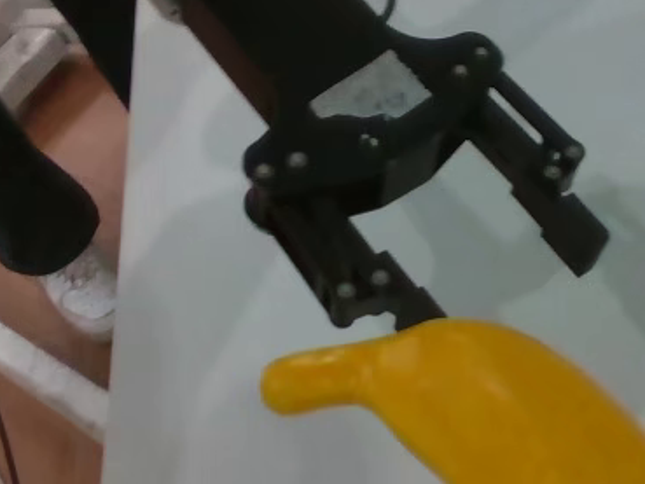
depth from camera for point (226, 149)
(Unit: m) 0.516m.
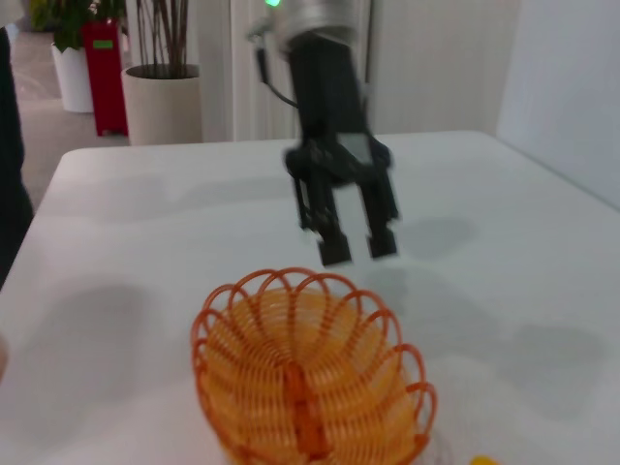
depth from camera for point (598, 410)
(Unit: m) 0.356m.
